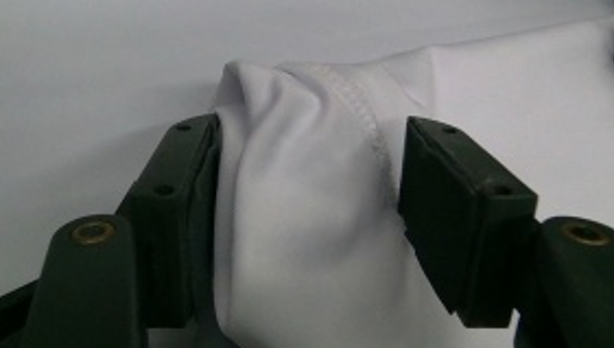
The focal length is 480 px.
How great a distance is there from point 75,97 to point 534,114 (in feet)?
0.444

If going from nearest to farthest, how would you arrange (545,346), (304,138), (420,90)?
(545,346)
(304,138)
(420,90)

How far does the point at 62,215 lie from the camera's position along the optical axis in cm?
9.3

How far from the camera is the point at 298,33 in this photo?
13.3cm

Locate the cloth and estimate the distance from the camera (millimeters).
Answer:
(309, 215), 93 millimeters

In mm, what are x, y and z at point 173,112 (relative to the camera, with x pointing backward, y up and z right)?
(-107, 14, -31)

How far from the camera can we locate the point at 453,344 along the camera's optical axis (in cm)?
10.3

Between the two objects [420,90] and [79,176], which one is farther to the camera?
[420,90]

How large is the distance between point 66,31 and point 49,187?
3.8 cm

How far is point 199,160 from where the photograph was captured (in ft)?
0.277

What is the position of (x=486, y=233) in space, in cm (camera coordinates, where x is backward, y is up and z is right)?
(-7.8, -0.9, 2.8)

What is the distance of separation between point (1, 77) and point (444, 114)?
0.112 metres

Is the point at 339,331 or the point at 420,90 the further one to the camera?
the point at 420,90

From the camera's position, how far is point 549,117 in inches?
6.25

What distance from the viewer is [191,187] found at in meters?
0.078

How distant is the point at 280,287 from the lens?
0.087 meters

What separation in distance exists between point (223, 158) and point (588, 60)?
0.145 meters

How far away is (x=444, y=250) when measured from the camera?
88 millimetres
